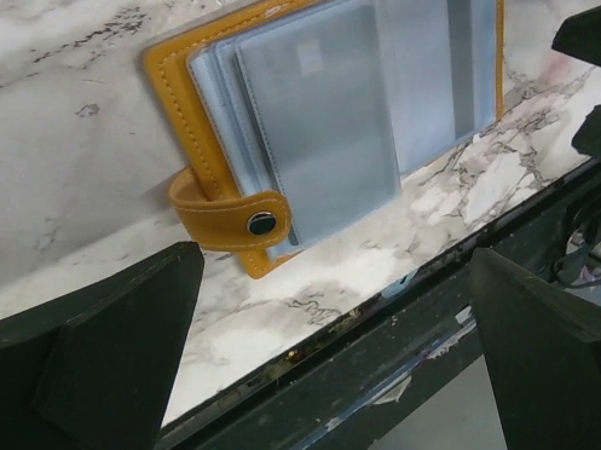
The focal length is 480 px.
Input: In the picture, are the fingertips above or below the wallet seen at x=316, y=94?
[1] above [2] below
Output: 2
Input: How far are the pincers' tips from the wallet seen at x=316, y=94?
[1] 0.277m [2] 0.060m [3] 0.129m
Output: 2
